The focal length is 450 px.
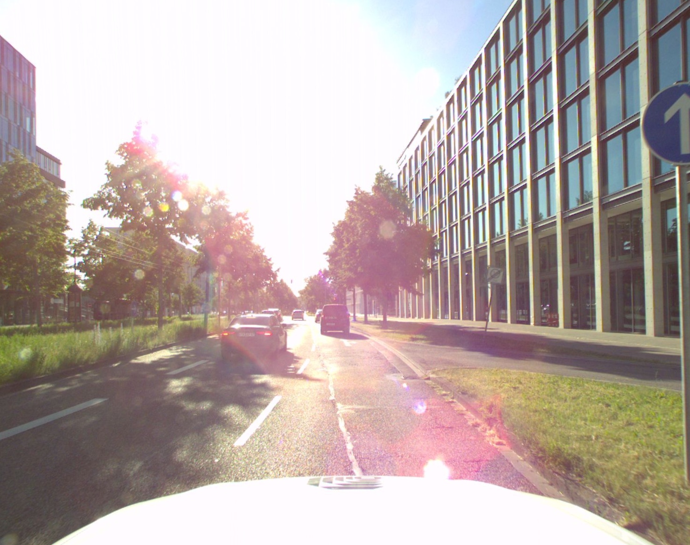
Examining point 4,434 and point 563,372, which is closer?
point 4,434

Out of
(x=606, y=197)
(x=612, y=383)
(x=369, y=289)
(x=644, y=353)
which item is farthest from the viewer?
(x=369, y=289)

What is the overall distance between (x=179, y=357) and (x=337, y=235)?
2752 cm

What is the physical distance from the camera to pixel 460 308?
177 ft

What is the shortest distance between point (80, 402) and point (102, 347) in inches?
221

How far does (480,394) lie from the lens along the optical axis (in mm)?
7011

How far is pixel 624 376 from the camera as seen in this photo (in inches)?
380

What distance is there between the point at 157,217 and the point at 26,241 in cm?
1466

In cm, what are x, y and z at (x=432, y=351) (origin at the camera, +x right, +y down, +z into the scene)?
(307, 281, 1596)

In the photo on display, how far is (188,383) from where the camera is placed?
929 centimetres

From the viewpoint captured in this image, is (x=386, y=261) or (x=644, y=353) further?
(x=386, y=261)

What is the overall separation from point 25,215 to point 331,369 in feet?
85.5

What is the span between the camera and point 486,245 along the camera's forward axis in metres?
41.2

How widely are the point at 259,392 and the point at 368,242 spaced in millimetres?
22183

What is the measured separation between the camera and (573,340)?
20.5 m

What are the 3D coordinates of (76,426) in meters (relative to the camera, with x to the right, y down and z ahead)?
(-3.59, 2.04, 5.88)

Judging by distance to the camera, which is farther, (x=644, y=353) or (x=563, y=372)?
(x=644, y=353)

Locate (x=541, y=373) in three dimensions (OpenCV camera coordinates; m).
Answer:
(4.15, 2.14, 9.59)

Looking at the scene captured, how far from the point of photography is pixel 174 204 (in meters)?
20.2

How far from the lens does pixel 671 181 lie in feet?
68.9

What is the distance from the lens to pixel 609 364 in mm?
12218

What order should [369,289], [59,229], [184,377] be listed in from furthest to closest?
[369,289] → [59,229] → [184,377]

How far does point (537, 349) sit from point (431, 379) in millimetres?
7679
